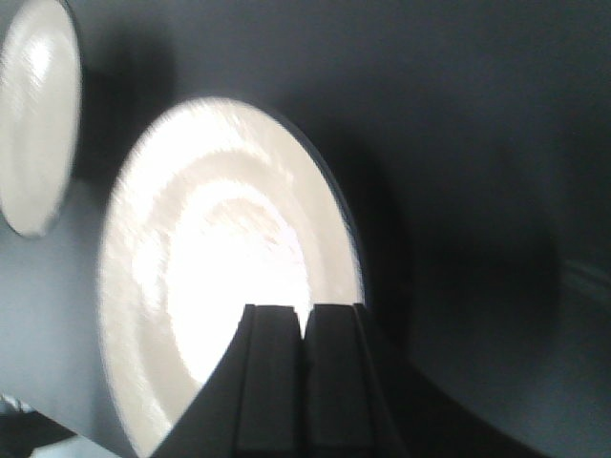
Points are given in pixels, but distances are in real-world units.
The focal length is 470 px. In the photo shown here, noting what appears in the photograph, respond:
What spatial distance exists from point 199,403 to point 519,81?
17.2 centimetres

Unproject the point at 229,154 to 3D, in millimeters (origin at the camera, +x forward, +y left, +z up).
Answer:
(245, 39, 31)

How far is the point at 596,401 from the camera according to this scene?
0.556 ft

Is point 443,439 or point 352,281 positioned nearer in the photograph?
point 443,439

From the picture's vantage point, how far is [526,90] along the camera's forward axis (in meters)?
0.187

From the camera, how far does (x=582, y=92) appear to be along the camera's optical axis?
6.87 inches

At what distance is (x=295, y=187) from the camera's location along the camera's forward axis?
21.0 cm

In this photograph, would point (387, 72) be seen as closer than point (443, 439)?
No

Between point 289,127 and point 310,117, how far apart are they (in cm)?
5.8

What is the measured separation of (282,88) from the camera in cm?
27.7

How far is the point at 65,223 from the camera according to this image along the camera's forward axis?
1.539 feet

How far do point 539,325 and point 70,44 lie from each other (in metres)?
0.375

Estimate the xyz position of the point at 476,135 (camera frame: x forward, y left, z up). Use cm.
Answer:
(19.9, -7.2, 3.3)

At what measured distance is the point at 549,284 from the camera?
0.592ft

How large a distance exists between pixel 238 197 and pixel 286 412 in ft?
0.611

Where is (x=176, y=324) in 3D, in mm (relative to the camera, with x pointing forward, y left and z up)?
(297, 81, -70)

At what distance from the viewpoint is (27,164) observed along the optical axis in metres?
0.427

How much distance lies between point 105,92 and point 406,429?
0.424m

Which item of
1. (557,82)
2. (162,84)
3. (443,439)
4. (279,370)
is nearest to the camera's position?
(443,439)

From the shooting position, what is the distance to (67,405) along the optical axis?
0.455 meters

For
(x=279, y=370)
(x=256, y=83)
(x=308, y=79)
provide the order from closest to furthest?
(x=279, y=370) → (x=308, y=79) → (x=256, y=83)

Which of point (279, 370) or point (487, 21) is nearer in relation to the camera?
point (279, 370)

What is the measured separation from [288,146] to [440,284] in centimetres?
9.0
